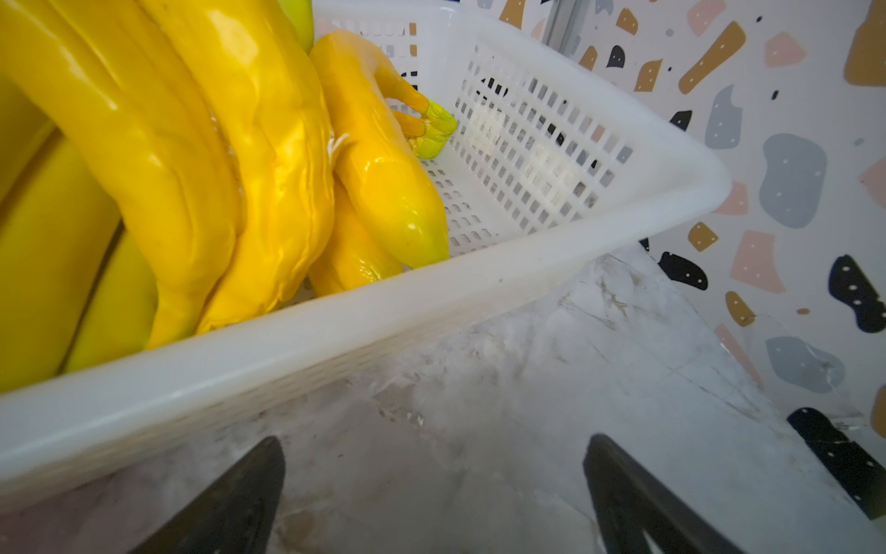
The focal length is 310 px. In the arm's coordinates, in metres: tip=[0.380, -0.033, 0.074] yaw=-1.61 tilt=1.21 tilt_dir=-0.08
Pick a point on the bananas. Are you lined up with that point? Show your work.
Bananas: pixel (192, 158)
Spot straight below the gripper: (423, 492)
Offset right in the picture ≈ -0.076 m
Offset up in the picture ≈ 0.053 m
Picture right, in the arm's axes = (cos(yaw), sin(yaw)) = (cos(-1.61), sin(-1.61)) = (-0.039, -0.999)
Picture up, in the arm's axes = (-sin(yaw), cos(yaw)) = (0.999, -0.039)
Move = offset right × picture right + offset up × picture up = -0.076 × (-0.039, -0.999) + 0.053 × (0.999, -0.039) = (0.056, 0.074) m
Goal = tip + move = (0.380, -0.033) + (0.056, 0.074) = (0.436, 0.041) m
Length of the move = √(0.056² + 0.074²) = 0.093 m
Lined up (within 0.02 m)? 0.093 ≥ 0.02, so no
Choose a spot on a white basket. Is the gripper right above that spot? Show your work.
White basket: pixel (479, 283)
Spot straight below the gripper: (423, 492)
Offset right in the picture ≈ 0.005 m
Offset up in the picture ≈ 0.024 m
Picture right, in the arm's axes = (cos(yaw), sin(yaw)) = (cos(-1.61), sin(-1.61)) = (-0.039, -0.999)
Picture up, in the arm's axes = (-sin(yaw), cos(yaw)) = (0.999, -0.039)
Move = offset right × picture right + offset up × picture up = 0.005 × (-0.039, -0.999) + 0.024 × (0.999, -0.039) = (0.024, -0.006) m
Goal = tip + move = (0.380, -0.033) + (0.024, -0.006) = (0.404, -0.039) m
Length of the move = √(0.024² + (-0.006)²) = 0.025 m
Lined up (within 0.02 m)? 0.025 ≥ 0.02, so no
